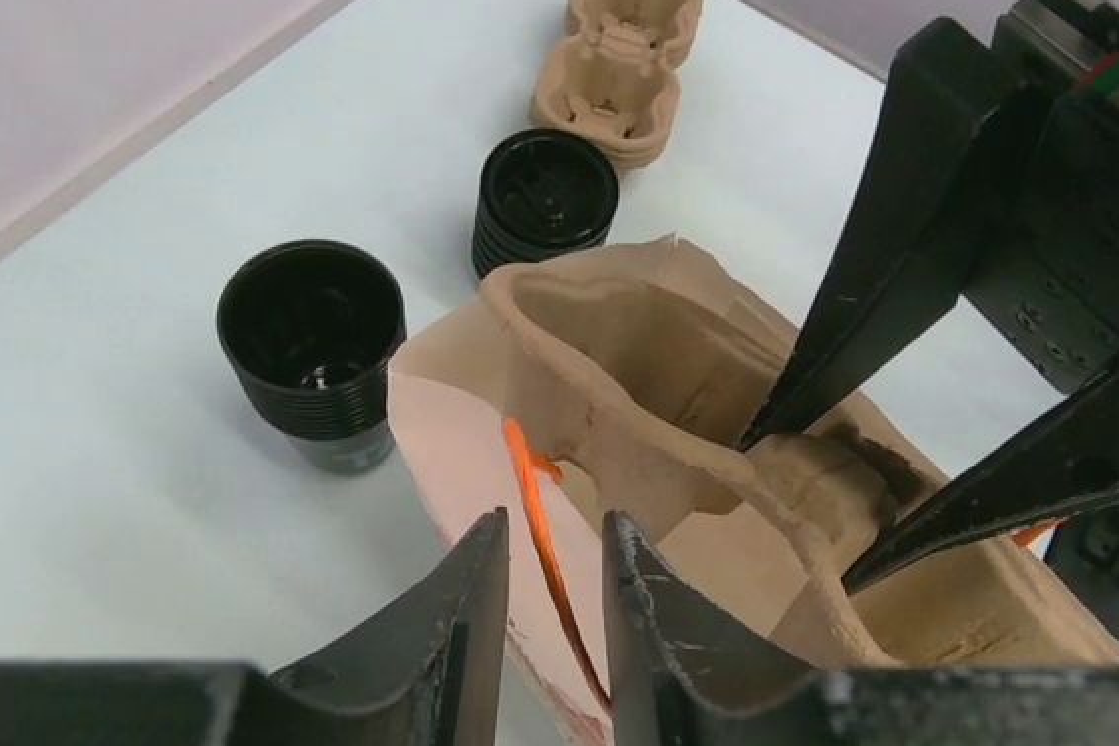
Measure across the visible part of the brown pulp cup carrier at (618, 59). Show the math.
Actual size ≈ 9.3 cm
Edges: (562, 41), (677, 79)
Apparent size = √((677 - 562)² + (79 - 41)²) = 121 px
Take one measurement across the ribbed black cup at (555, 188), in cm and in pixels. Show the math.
Actual size ≈ 9.5 cm
Edges: (477, 211), (615, 172)
Apparent size = √((615 - 477)² + (211 - 172)²) = 143 px
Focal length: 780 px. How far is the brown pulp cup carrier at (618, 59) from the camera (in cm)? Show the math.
Distance from the camera = focal length · actual size / apparent size = 780 · 9.3 / 121 = 60.0 cm
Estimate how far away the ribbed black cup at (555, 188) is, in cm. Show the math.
Distance from the camera = focal length · actual size / apparent size = 780 · 9.5 / 143 = 51.8 cm
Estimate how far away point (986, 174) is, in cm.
15.1
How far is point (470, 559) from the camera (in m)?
0.116
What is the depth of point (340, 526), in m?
0.482
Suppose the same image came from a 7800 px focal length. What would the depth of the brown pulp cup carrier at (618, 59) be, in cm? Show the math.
Distance from the camera = focal length · actual size / apparent size = 7800 · 9.3 / 121 = 599.5 cm
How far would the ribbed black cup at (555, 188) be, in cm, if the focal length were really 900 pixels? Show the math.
Distance from the camera = focal length · actual size / apparent size = 900 · 9.5 / 143 = 59.8 cm
